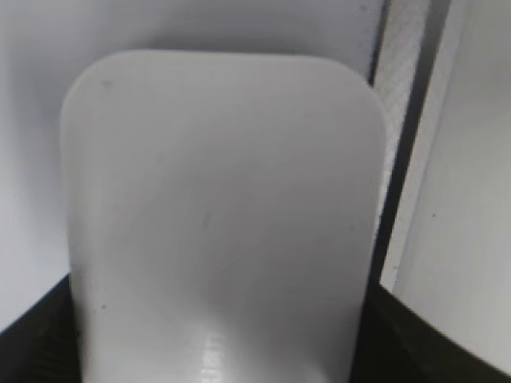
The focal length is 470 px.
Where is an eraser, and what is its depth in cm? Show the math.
Pixel: (225, 157)
Edge pixels: (69, 248), (372, 248)
Size in the image = 372 - 69 = 303 px
Actual size ≈ 6.0 cm
Distance from the camera = focal length · actual size / size in the image = 470 · 6.0 / 303 = 9.3 cm
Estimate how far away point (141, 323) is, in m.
0.096
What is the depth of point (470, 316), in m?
0.160
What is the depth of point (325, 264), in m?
0.093
